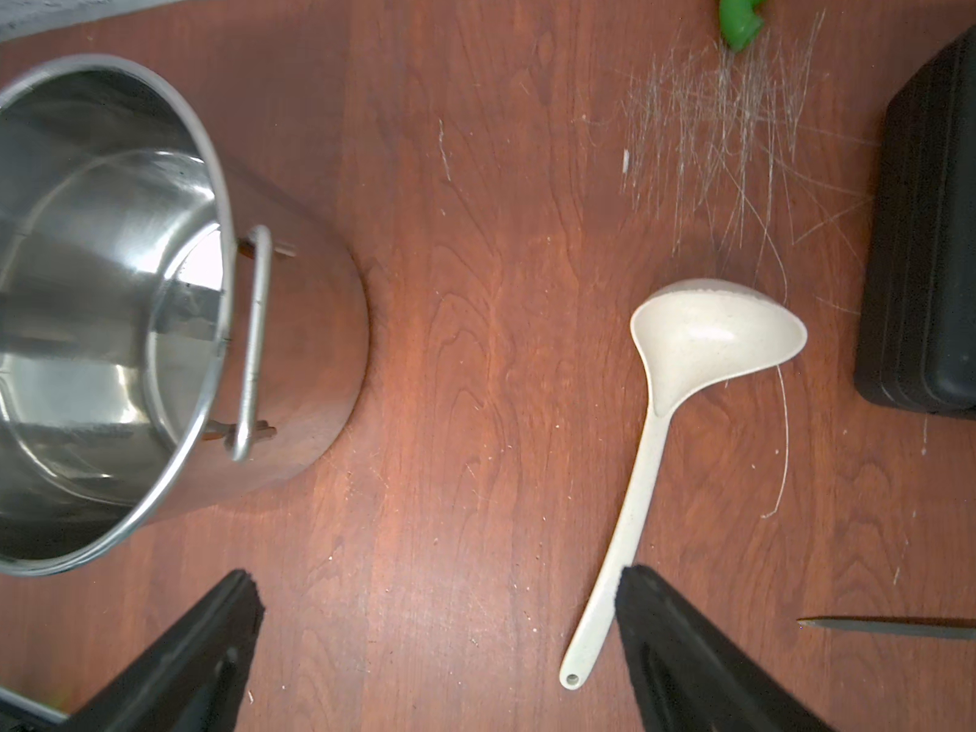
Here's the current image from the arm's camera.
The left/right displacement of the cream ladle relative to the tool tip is 0.159 m right.
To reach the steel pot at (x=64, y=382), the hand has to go left.
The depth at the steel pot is 0.345 m.
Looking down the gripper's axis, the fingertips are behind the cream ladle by 0.165 m.
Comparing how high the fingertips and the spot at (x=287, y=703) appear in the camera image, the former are higher.
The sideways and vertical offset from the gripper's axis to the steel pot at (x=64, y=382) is 0.319 m left and 0.082 m down.
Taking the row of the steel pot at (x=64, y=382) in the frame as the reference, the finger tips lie below it.
